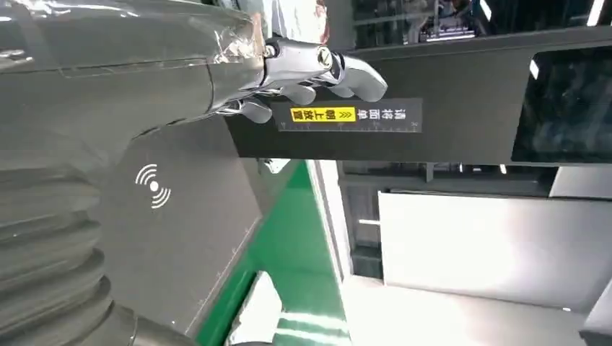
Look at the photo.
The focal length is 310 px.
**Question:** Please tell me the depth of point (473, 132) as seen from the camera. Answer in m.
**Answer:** I'd say 0.373 m.

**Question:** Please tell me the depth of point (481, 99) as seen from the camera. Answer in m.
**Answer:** I'd say 0.346 m.

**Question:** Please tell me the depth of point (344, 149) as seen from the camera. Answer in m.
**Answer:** I'd say 0.442 m.

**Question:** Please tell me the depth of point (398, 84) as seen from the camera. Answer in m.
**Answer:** I'd say 0.362 m.

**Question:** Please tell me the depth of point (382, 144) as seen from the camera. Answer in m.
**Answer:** I'd say 0.418 m.

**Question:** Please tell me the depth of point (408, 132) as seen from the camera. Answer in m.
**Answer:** I'd say 0.396 m.

